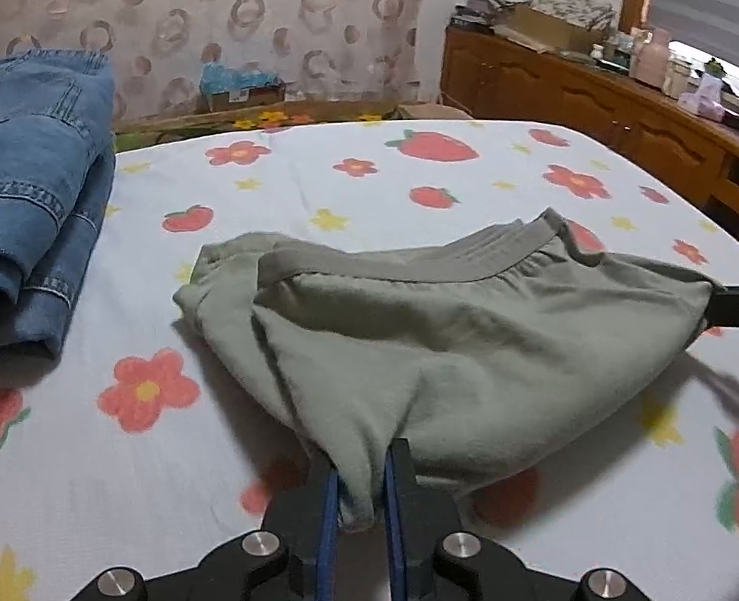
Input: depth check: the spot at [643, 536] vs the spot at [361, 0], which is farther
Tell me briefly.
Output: The spot at [361, 0], I'd say.
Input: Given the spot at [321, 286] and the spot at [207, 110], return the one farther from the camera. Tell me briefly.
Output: The more distant is the spot at [207, 110].
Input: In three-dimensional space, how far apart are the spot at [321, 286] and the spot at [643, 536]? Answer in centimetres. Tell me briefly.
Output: Approximately 15.1 cm.
